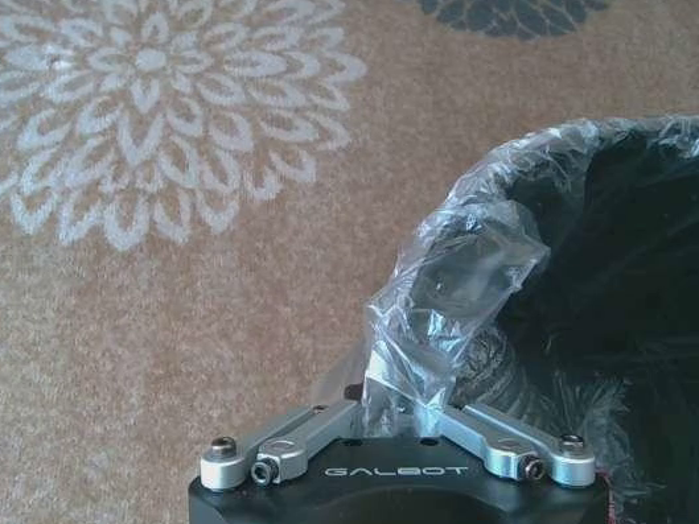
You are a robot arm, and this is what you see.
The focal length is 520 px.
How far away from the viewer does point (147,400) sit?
Maybe 41.8 cm.
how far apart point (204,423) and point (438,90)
It's about 42.2 cm.
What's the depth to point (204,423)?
I'd say 41.6 cm.
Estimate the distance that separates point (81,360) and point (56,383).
They're about 2.5 cm apart.
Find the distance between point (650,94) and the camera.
Close to 61.8 cm.
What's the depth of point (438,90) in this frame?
The camera is 58.4 cm from point (438,90).
